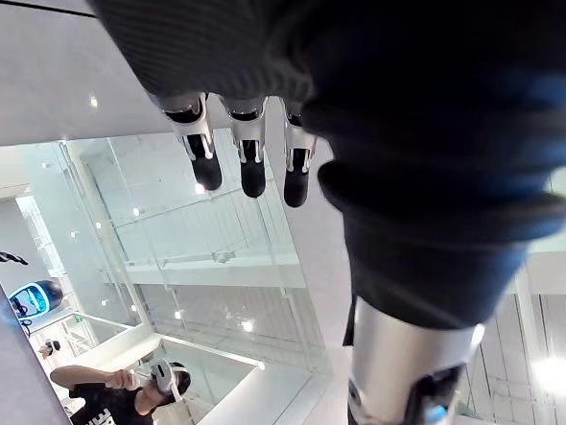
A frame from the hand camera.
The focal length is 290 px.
The spot at pixel 153,41 is how far from the camera? Answer in a sentence.

The depth is 70 millimetres.

camera to the spot at pixel 405,286 distance pls
Tell me briefly.

66 millimetres from the camera.

Along the viewing direction, how far away is the spot at pixel 385,264? Answer in a sentence.

It's roughly 68 millimetres from the lens.

Please report the distance between the lens and the spot at pixel 153,11. Tell me briefly.

Maybe 63 millimetres.

Give me the range from the camera to the spot at pixel 222,59. Answer in a sentence.

I'd say 72 millimetres.

Please report the distance between the lens and the spot at pixel 433,356. Answer in a sentence.

The spot at pixel 433,356 sits about 77 millimetres away.

The spot at pixel 222,59 is how far from the spot at pixel 385,264? Tell me briefly.

63 millimetres

